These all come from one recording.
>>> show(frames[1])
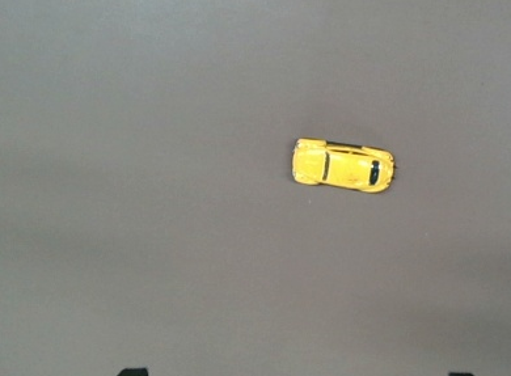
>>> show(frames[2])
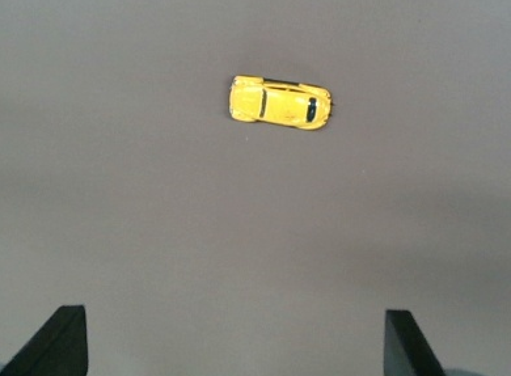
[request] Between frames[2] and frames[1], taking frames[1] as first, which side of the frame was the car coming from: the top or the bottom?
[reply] The bottom
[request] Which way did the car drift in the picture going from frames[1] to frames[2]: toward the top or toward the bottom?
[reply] Toward the top
